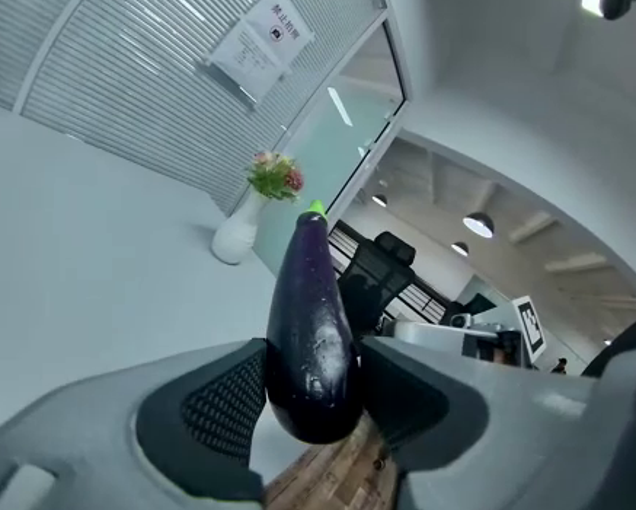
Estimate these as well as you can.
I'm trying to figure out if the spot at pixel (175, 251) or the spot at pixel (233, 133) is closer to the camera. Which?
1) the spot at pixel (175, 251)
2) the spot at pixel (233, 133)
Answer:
1)
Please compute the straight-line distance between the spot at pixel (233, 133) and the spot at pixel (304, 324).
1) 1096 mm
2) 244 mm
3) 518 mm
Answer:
1)
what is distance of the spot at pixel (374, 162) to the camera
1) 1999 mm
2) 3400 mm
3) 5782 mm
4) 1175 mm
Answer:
1)
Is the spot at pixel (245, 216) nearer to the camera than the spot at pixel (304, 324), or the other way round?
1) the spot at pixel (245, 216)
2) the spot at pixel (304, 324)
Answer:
2)
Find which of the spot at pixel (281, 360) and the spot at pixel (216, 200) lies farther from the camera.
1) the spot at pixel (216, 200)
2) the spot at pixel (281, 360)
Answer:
1)
